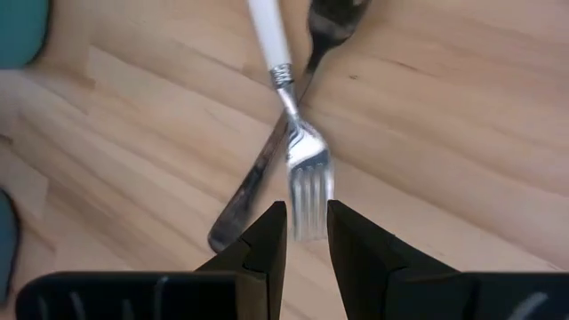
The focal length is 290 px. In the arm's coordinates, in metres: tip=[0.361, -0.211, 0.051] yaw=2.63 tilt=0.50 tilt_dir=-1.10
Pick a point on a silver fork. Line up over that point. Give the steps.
Silver fork: at (308, 160)
Where the gripper would land: (339, 188)
Error right in the image ~ -0.013 m
Error up in the image ~ 0.015 m
Image right, in the arm's axes = (cos(yaw), sin(yaw)) = (cos(2.63), sin(2.63)) = (-0.872, 0.490)
Image up, in the arm's axes = (-sin(yaw), cos(yaw)) = (-0.490, -0.872)
Move = error right * image right + error up * image up = -0.013 * (-0.872, 0.490) + 0.015 * (-0.490, -0.872) = (0.004, -0.019) m
Target = tip + move = (0.361, -0.211) + (0.004, -0.019) = (0.365, -0.230) m
Length of the move = sqrt(0.004**2 + (-0.019)**2) = 0.019 m
Lined up already (within 0.02 m)? 0.019 < 0.02, so yes
